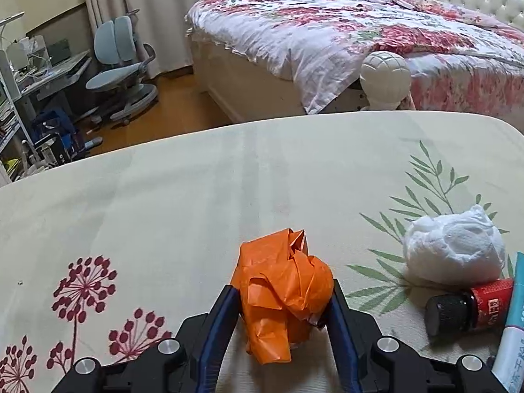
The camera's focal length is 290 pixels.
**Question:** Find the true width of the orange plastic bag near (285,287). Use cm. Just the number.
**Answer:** 3.4

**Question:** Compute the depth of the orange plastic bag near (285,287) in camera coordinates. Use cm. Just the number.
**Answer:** 9.7

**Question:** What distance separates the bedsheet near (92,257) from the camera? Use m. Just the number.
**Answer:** 0.173

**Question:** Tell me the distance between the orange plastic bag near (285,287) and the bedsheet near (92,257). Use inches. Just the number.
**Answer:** 6.1

